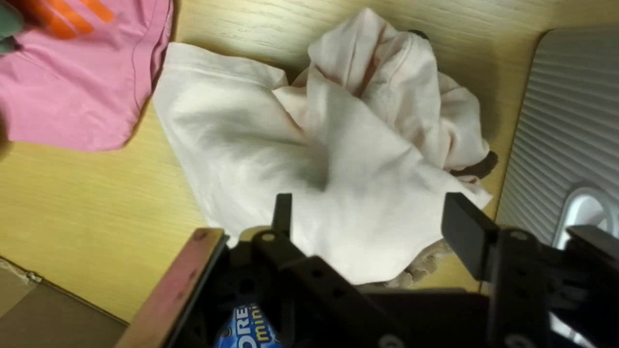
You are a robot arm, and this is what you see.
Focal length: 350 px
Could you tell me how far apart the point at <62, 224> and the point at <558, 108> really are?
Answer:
43.6 cm.
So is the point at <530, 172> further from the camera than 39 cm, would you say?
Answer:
Nope.
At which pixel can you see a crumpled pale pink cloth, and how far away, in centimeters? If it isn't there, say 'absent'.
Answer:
<367, 159>, 21.2 cm
